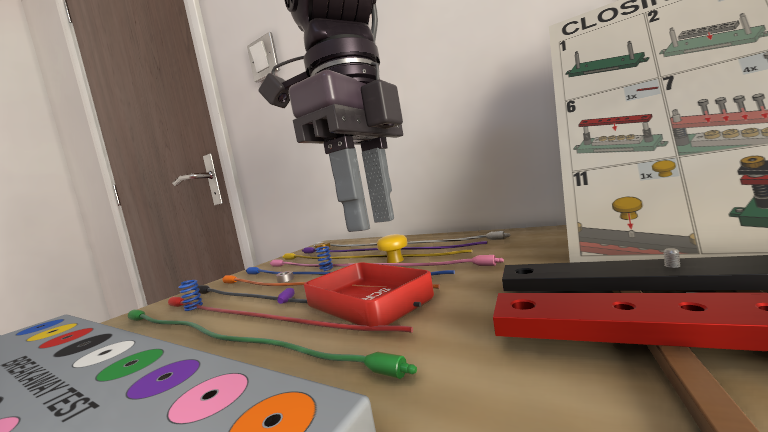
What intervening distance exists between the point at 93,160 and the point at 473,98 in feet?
5.49

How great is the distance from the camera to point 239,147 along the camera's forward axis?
836 millimetres

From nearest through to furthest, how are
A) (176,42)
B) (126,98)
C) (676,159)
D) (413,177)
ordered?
(676,159) < (413,177) < (176,42) < (126,98)

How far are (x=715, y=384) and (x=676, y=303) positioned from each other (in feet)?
0.16

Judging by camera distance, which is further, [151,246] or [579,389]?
[151,246]

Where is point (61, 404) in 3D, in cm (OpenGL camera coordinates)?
(-15.8, -9.2, -15.2)

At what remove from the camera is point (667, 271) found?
20.4cm

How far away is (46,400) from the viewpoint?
15.8cm

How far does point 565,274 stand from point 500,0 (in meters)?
0.43

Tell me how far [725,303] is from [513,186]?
360 mm

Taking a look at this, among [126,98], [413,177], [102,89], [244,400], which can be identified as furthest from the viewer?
[102,89]

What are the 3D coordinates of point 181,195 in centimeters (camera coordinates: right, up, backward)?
(-68.0, 6.9, -104.1)

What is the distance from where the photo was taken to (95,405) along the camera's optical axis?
0.478 ft

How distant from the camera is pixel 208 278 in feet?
3.44

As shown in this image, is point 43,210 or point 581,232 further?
point 43,210

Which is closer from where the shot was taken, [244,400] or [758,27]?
[244,400]

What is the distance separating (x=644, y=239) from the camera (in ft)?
0.87

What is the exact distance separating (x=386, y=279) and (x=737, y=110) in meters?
0.34

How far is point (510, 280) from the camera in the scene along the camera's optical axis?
0.24 m

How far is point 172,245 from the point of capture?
3.735 feet

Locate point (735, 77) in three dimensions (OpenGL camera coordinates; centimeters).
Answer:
(30.6, 12.0, -27.0)

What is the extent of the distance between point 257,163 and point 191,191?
0.36m

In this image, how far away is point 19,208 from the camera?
140.9cm
